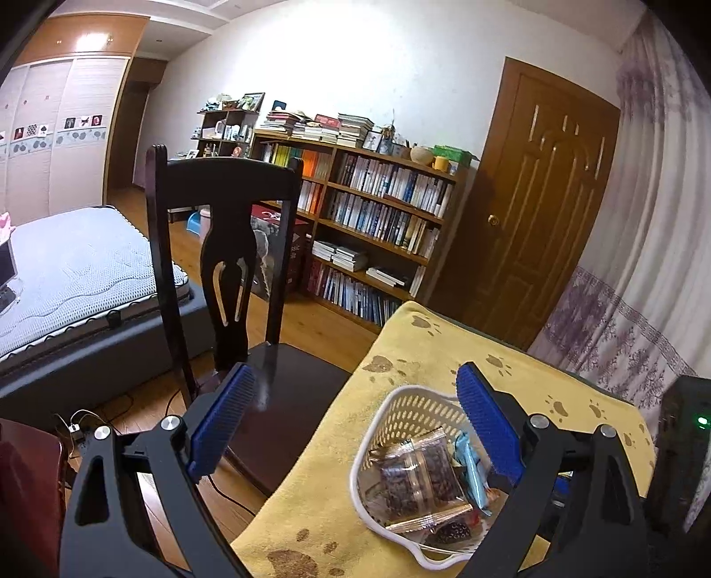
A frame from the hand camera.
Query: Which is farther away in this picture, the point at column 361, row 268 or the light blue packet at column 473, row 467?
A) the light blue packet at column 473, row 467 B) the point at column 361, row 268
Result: B)
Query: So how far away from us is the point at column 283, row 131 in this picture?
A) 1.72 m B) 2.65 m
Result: A)
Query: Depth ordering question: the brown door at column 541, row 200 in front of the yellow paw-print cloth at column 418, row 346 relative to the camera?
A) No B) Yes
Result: A)
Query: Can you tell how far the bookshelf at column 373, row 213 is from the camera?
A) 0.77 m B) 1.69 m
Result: B)
